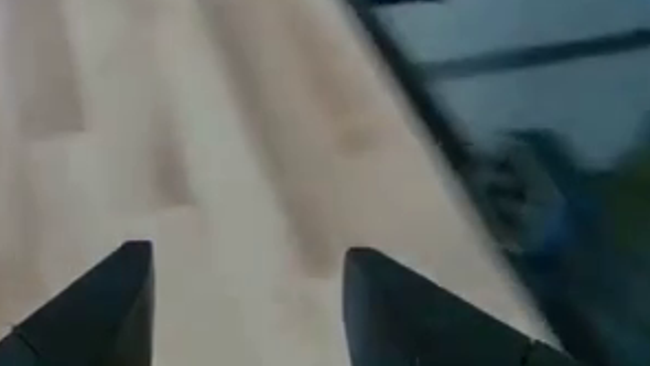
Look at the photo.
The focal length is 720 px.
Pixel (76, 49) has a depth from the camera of forty-three centimetres.
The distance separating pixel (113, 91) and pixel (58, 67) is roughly four centimetres.
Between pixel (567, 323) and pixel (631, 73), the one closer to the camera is pixel (567, 323).
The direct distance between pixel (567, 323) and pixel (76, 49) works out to thirty-two centimetres.
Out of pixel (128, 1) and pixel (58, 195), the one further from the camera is pixel (128, 1).
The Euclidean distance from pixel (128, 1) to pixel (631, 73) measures one hundred seventy centimetres.
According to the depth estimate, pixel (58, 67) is forty-two centimetres from the camera.
